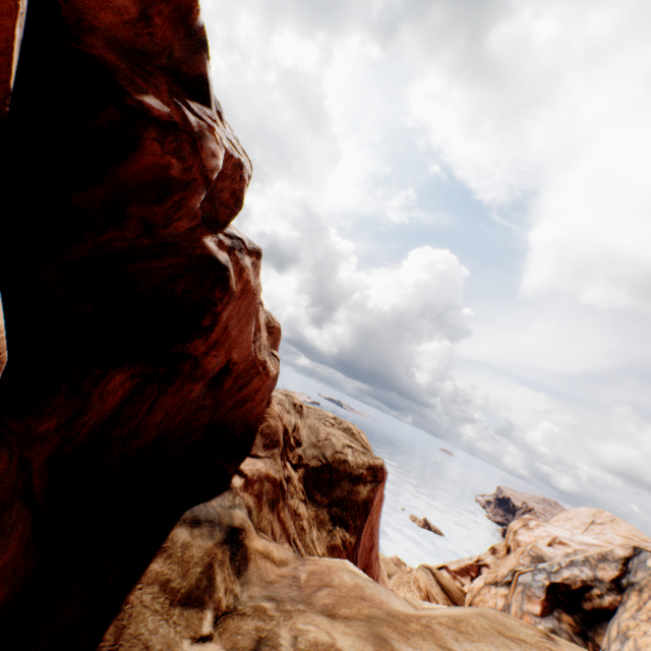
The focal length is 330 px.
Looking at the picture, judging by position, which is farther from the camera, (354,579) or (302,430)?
(302,430)

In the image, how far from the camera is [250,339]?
10258 millimetres

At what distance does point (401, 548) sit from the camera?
244 ft

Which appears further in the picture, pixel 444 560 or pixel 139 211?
pixel 444 560

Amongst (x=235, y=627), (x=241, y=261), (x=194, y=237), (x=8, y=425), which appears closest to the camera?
(x=8, y=425)

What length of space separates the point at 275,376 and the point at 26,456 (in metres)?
9.56

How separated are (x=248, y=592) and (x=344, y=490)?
25.6ft

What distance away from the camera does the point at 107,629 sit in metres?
4.61

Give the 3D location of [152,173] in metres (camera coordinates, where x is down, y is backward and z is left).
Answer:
(-2.54, -5.43, 2.90)

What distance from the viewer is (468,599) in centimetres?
2878

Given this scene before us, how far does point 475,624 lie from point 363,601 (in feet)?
6.36

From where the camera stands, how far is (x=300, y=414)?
55.2ft

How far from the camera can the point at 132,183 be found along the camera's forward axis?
546 cm

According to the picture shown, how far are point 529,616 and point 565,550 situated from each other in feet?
32.0

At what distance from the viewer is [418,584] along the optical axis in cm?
2581

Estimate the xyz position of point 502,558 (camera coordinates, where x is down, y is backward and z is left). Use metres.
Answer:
(24.27, -33.84, -18.46)

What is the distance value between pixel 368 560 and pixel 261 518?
7.12 m

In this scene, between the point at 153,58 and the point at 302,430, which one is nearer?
the point at 153,58

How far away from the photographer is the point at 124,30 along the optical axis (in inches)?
196

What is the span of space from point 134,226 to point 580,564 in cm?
3122

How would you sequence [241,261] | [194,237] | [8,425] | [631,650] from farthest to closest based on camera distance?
[631,650], [241,261], [194,237], [8,425]

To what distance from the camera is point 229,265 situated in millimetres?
7617

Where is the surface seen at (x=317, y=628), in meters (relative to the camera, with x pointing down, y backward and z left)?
(5.01, -5.39, 0.13)
